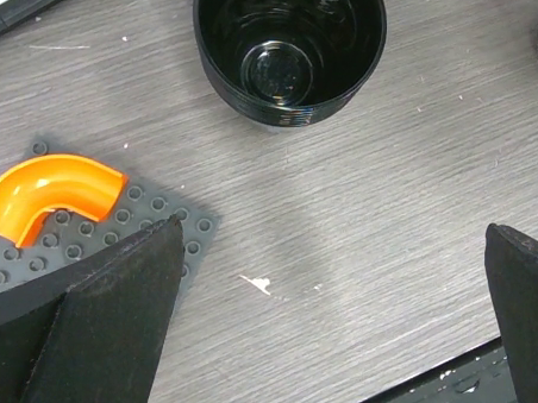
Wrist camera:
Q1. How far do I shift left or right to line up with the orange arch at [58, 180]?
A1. For the orange arch at [58, 180]: 16.5 cm to the left.

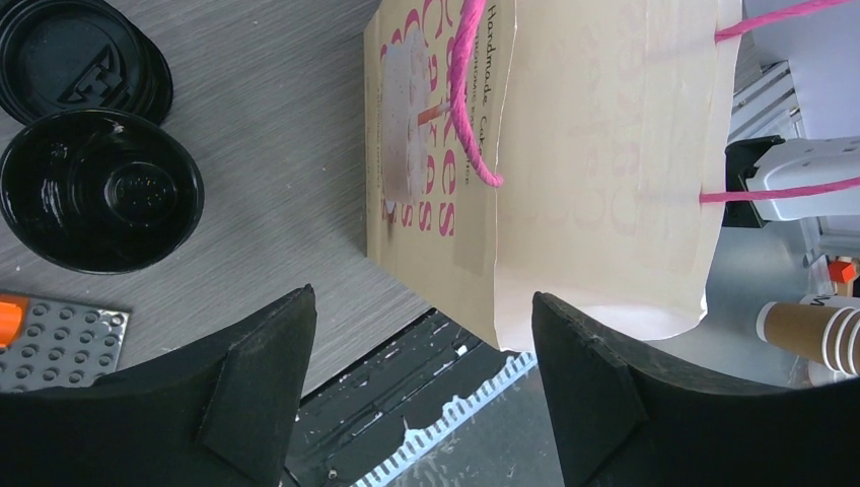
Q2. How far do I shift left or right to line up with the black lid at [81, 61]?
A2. For the black lid at [81, 61]: 22.6 cm to the left.

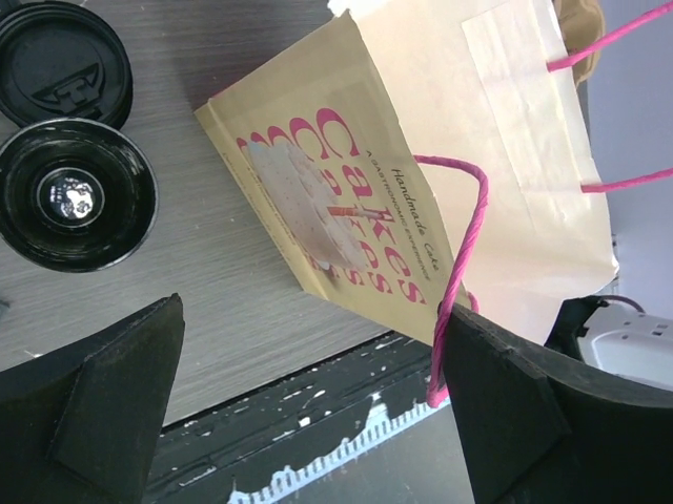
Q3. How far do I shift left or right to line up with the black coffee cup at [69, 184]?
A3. For the black coffee cup at [69, 184]: 18.0 cm to the left.

